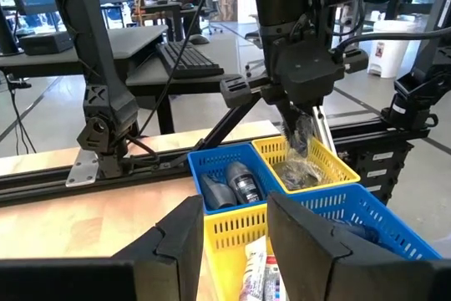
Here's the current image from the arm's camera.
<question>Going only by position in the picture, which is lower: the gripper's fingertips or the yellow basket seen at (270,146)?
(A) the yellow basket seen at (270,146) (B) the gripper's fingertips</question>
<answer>(B)</answer>
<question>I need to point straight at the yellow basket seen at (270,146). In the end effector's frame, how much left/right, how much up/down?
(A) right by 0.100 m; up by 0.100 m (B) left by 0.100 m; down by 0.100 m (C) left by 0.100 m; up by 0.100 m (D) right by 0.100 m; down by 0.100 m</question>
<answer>(D)</answer>
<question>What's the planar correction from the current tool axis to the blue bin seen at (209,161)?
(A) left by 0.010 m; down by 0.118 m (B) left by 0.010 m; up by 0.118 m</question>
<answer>(A)</answer>
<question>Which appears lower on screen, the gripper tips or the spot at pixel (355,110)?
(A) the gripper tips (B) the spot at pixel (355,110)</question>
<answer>(A)</answer>
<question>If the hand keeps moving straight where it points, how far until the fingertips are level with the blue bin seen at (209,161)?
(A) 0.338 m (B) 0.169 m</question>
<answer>(A)</answer>
